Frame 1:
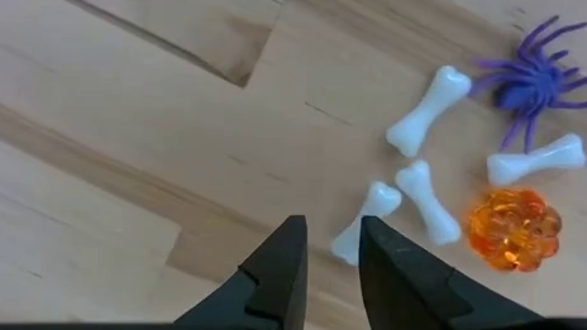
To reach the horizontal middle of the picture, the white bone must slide left.
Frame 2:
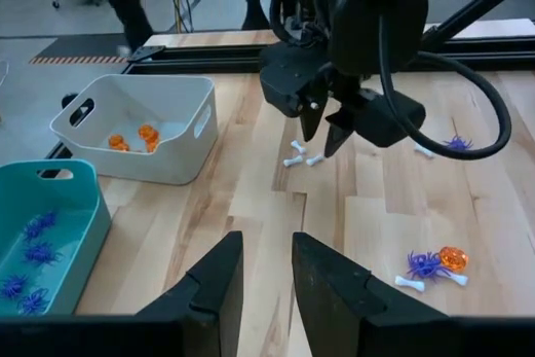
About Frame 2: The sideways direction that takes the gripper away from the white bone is left.
